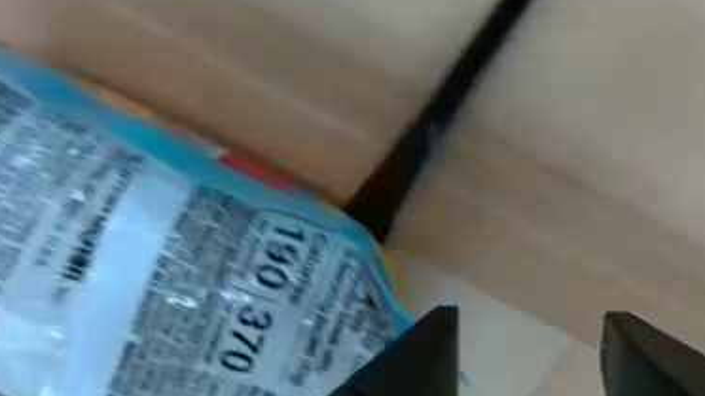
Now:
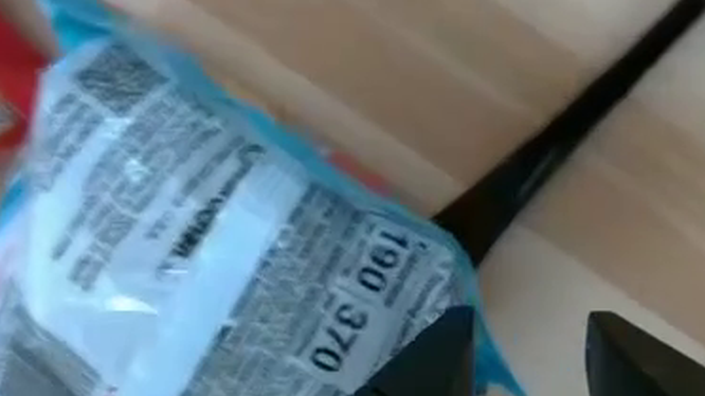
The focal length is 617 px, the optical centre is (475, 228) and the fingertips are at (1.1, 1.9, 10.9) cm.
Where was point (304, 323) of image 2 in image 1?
[207, 328]
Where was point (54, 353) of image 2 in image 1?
out of view
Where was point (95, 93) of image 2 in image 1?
out of view
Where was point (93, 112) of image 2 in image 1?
out of view
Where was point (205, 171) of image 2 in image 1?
[85, 190]
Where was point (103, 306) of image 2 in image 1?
[5, 338]
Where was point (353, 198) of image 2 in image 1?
[243, 197]
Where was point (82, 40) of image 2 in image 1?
out of view
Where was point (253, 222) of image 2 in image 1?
[140, 235]
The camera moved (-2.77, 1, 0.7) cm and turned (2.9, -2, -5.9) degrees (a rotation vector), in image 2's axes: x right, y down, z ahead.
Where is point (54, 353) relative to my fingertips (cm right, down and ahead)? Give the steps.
Match in image 1: out of view, so can't triangulate
Depth by eye ≈ 11.1 cm
Right of the camera = (x - centre x) × depth / focal length = (54 - 475) × 11.1 / 617 = -7.6 cm
Down from the camera = (y - centre y) × depth / focal length = (353 - 228) × 11.1 / 617 = 2.2 cm
Offset = (right, down, depth) - fingertips = (-7.6, 2.2, 11.1) - (1.1, 1.9, 10.9) = (-8.7, 0.3, 0.2) cm
Would closing now pinch that exact spot? no
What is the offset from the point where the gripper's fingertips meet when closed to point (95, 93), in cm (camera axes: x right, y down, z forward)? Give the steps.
Match in image 1: out of view, so can't triangulate
Depth by eye ≈ 10.6 cm
Right of the camera = (x - centre x) × depth / focal length = (95 - 475) × 10.6 / 617 = -6.5 cm
Down from the camera = (y - centre y) × depth / focal length = (93 - 228) × 10.6 / 617 = -2.3 cm
Offset = (right, down, depth) - fingertips = (-6.5, -2.3, 10.6) - (1.1, 1.9, 10.9) = (-7.6, -4.2, -0.3) cm
Would closing now pinch that exact spot? no
